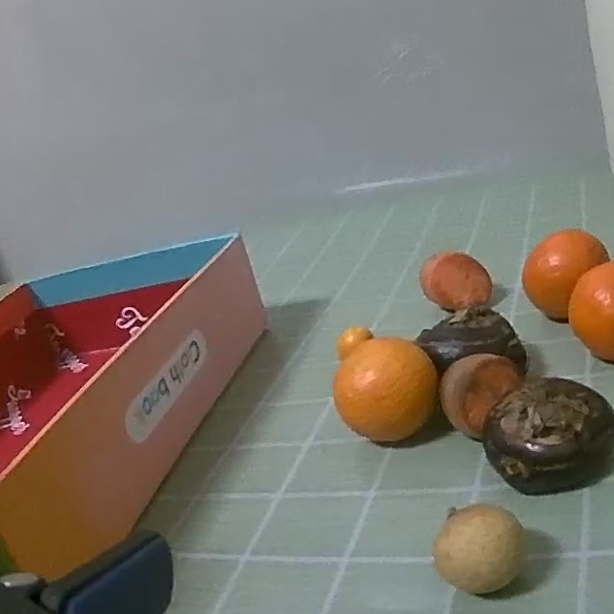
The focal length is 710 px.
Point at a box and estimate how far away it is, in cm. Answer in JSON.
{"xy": [70, 346], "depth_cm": 42.6}
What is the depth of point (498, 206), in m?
0.507
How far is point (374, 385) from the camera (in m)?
0.253
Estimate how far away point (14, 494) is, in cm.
18.7
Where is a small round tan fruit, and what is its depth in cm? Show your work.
Pixel: (478, 548)
Edges: (440, 528), (521, 569)
Apparent size = √((521 - 440)² + (569 - 528)²) = 91 px
Physical size ≈ 2.4 cm
Depth = focal length × physical size / apparent size = 710 × 2.4 / 91 = 18.7 cm
